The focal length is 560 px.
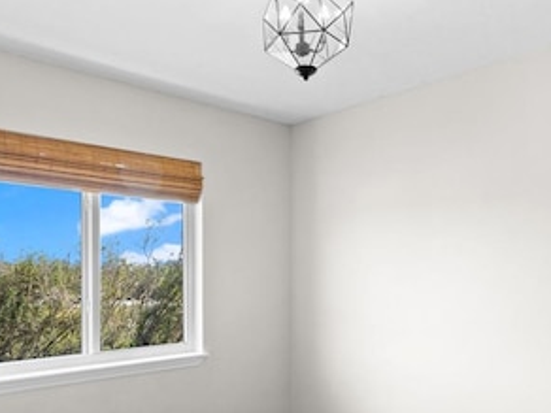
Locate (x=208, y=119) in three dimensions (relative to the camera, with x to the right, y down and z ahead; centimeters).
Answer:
(-41, -52, 358)

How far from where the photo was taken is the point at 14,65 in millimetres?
2786

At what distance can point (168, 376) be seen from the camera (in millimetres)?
3201

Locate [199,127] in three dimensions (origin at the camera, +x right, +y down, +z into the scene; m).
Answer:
(-0.47, -0.47, 3.52)

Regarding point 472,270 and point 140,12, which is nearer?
point 140,12

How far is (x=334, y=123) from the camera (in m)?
3.75

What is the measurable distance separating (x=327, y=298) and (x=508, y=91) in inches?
64.8

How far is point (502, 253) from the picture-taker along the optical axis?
281 centimetres

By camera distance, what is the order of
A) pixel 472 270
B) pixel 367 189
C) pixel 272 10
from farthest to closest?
pixel 367 189
pixel 472 270
pixel 272 10

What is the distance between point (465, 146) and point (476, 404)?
137cm

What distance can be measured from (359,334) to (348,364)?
0.72 feet

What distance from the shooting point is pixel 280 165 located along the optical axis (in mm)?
3953

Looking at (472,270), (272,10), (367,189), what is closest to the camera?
(272,10)

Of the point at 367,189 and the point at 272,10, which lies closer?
the point at 272,10

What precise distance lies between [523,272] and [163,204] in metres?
2.07

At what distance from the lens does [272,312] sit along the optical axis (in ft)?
12.5

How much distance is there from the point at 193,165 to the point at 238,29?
1.07 metres

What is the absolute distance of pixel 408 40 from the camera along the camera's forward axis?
2679mm

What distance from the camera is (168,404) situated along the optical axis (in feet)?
10.4

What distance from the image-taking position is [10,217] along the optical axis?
2.83 m

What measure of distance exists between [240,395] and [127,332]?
873 millimetres

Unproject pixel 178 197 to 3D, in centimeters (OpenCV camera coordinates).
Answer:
(-58, -4, 336)

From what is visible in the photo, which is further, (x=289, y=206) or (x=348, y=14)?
(x=289, y=206)
